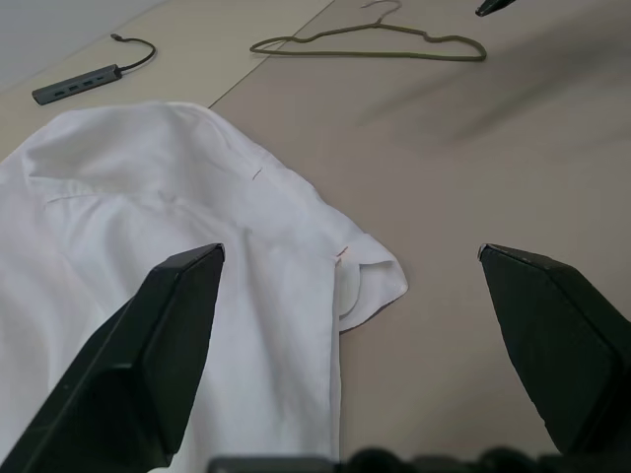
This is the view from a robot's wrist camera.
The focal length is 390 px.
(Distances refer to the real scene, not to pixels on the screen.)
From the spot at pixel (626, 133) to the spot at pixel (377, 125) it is 7.2 inches.
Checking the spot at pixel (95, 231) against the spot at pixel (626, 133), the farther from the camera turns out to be the spot at pixel (626, 133).
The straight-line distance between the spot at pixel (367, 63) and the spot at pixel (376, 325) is 12.5 inches.
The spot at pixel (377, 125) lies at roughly 13.4 inches from the camera.
